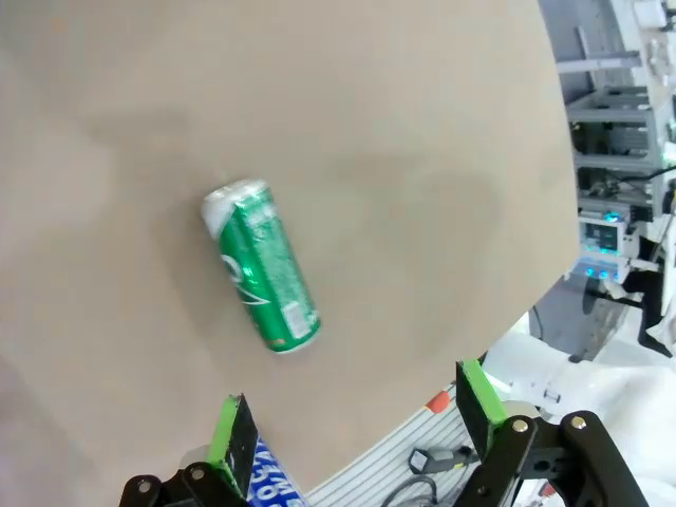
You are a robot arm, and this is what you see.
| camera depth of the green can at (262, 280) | 10.9in |
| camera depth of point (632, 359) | 103.3in |
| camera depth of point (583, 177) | 78.7in |
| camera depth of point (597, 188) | 76.9in |
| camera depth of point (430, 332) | 17.7in |
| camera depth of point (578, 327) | 105.2in |
